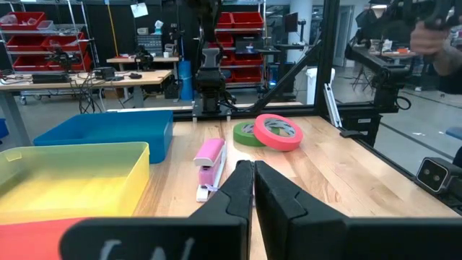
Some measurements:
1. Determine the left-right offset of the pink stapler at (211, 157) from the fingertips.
left: 1.7 inches
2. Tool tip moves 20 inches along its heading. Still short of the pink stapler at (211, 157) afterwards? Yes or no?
no
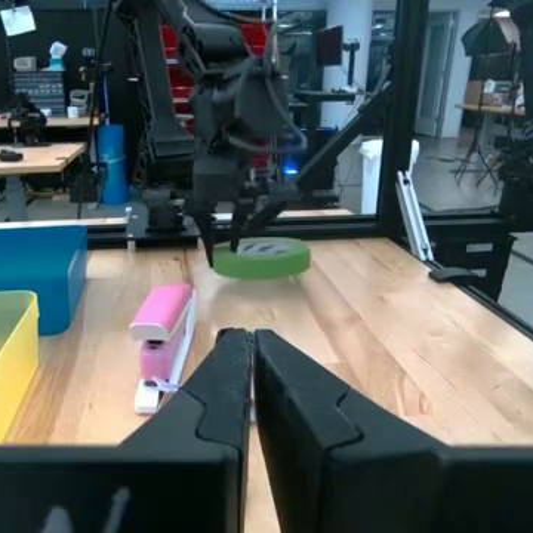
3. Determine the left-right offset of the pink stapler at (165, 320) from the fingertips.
left: 1.7 inches
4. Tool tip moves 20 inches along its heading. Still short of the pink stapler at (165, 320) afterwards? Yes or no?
no
